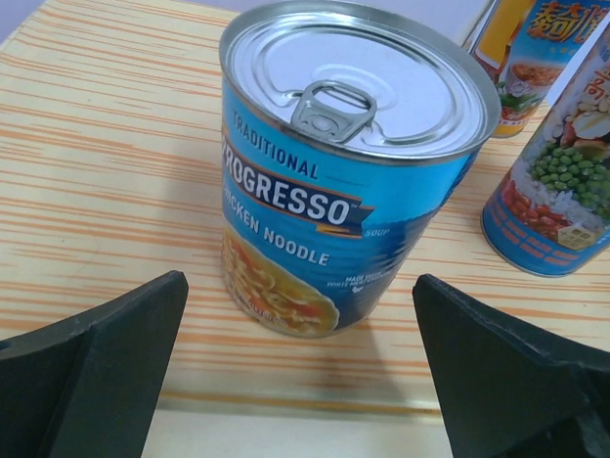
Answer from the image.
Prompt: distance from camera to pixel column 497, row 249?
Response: 22.2cm.

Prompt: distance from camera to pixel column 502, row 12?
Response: 23.2cm.

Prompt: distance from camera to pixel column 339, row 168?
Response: 9.4cm.

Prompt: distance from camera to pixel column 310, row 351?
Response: 16.5cm.

